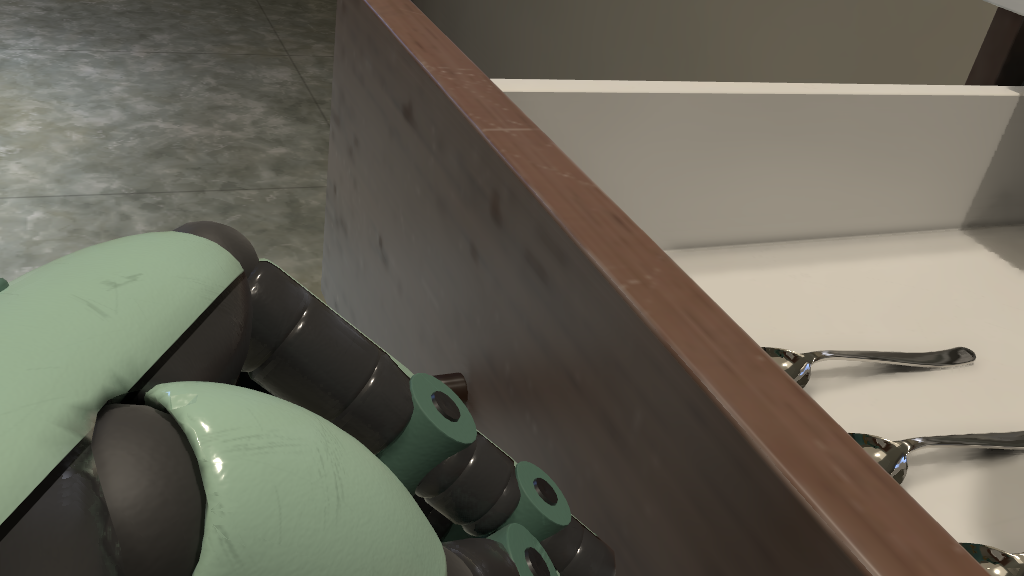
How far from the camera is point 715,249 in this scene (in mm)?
433

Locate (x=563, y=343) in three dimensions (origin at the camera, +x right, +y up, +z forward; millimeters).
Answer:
(11, -12, 194)

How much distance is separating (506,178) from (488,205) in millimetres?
13

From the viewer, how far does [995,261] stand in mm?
472

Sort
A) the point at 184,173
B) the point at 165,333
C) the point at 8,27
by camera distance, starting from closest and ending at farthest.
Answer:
the point at 165,333
the point at 184,173
the point at 8,27

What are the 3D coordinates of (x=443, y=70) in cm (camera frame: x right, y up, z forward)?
(-2.0, 6.2, 26.0)

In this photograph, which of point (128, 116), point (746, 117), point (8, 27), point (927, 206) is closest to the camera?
point (746, 117)

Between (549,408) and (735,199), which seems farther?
(735,199)

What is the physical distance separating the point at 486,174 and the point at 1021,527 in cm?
21.5

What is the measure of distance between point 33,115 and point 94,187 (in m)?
0.413

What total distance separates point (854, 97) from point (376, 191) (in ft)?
0.767

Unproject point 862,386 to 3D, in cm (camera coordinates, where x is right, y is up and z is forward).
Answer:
(13.6, -3.8, 35.3)

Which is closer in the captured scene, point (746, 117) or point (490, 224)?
point (490, 224)

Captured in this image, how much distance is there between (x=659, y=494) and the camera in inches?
6.44

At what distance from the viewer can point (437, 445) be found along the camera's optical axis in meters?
0.128

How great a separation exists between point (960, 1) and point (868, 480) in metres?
1.255

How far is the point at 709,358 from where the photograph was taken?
155 mm

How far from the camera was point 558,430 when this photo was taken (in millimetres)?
199

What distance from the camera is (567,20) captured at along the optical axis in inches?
85.46

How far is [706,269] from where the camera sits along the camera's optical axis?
41.5 cm

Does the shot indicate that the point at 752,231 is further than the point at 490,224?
Yes

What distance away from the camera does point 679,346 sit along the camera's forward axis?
15.7 centimetres

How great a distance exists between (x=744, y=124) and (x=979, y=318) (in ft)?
0.465
